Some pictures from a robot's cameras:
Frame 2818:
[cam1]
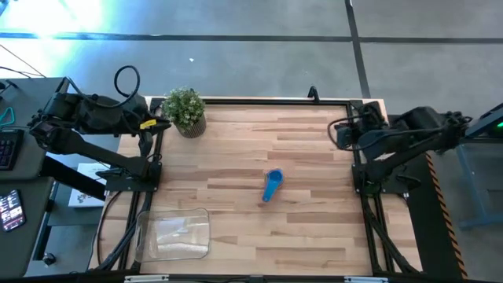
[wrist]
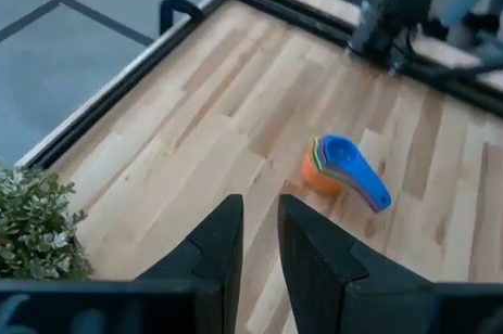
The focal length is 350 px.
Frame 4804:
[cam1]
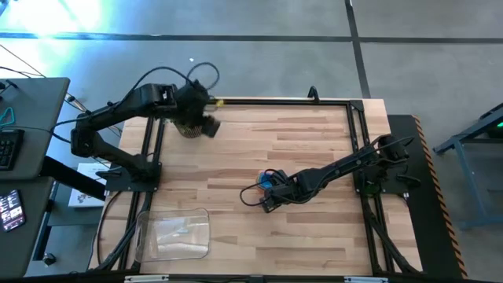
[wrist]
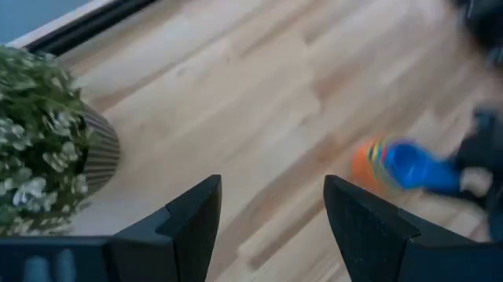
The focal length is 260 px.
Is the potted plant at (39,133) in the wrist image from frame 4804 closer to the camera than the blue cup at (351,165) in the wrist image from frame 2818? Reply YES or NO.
YES

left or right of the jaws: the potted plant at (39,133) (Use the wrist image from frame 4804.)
left

